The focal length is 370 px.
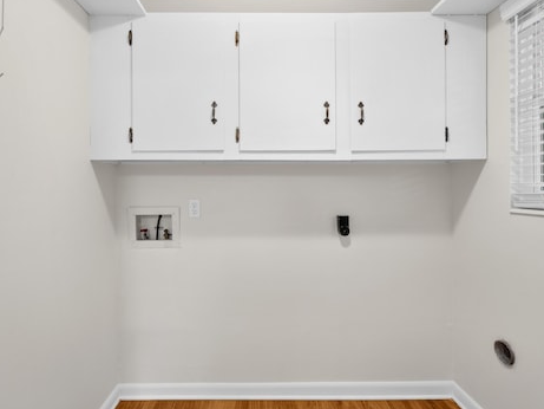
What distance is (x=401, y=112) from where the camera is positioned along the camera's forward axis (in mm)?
2025

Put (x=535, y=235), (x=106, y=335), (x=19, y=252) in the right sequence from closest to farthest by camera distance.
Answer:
1. (x=19, y=252)
2. (x=535, y=235)
3. (x=106, y=335)

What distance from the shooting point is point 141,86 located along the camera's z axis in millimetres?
1937

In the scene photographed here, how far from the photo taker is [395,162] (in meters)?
2.27

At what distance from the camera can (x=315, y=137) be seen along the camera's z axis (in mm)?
2007

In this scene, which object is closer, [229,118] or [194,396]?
[229,118]

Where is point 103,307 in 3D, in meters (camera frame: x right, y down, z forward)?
(-0.97, 0.59, 2.09)

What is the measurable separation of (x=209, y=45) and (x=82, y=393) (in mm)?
1908

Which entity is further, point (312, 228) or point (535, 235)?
point (312, 228)

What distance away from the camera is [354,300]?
2.39 meters

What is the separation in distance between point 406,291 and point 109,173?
1.98 m

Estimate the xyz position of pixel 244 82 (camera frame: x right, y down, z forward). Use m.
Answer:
(-0.15, -0.66, 1.97)

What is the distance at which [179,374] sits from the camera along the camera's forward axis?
2344 mm

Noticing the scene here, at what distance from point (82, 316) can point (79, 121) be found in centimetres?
98

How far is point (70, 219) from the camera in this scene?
1.70 m

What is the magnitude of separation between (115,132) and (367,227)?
5.26ft

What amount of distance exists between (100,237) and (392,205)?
5.79 ft

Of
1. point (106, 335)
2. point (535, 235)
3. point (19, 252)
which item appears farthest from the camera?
point (106, 335)

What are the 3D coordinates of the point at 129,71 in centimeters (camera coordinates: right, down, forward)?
(-77, -72, 193)

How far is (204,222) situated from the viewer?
232 cm

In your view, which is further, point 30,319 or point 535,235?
point 535,235

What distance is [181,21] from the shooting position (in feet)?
6.34

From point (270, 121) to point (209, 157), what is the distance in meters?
0.39
